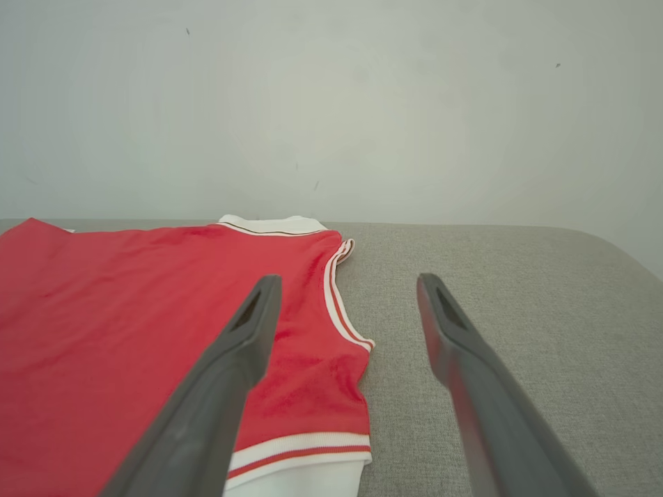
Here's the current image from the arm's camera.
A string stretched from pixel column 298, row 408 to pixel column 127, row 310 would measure 17.9 centimeters.
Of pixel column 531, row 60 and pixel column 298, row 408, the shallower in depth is pixel column 298, row 408.
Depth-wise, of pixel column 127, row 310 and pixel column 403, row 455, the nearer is pixel column 403, row 455.
